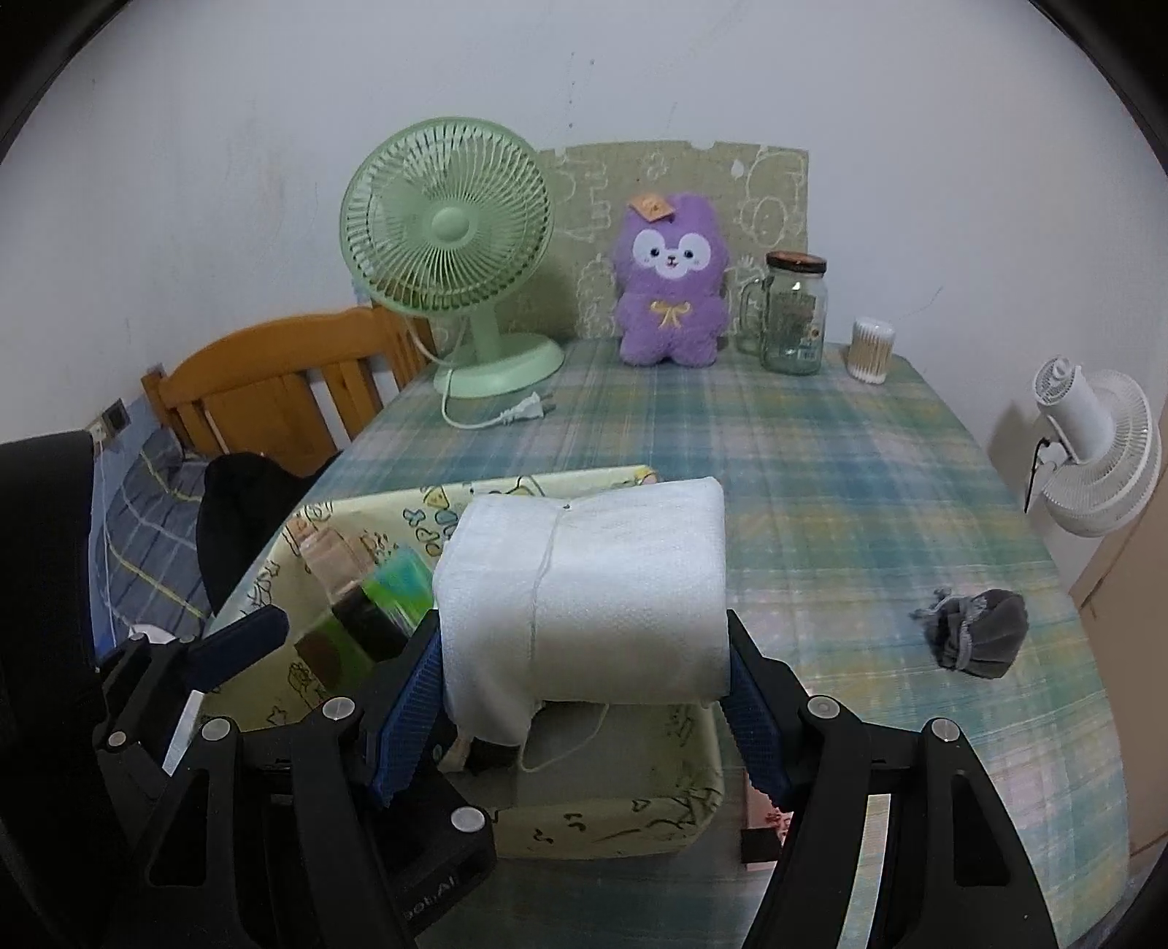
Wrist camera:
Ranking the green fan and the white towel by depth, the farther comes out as the green fan.
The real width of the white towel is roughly 0.068m.
